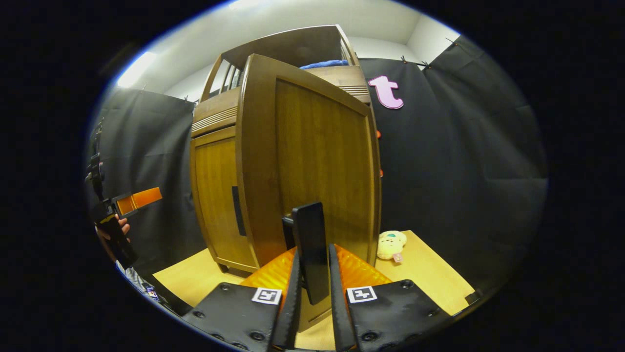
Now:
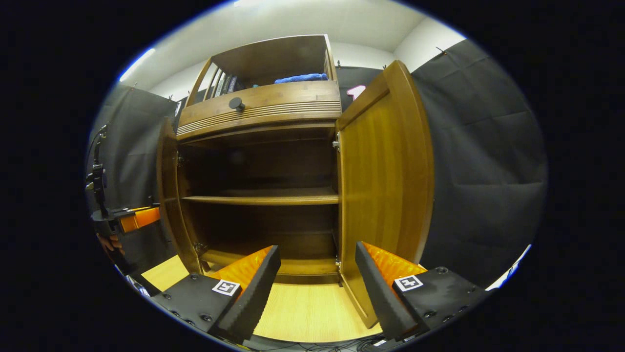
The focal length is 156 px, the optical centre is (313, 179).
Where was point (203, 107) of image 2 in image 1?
[218, 101]
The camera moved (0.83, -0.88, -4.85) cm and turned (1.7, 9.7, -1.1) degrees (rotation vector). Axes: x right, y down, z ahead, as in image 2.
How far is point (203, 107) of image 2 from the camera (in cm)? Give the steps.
Same point in image 1: (218, 101)
Lens distortion: too large to triangulate
Depth by eye ≈ 37.9 cm
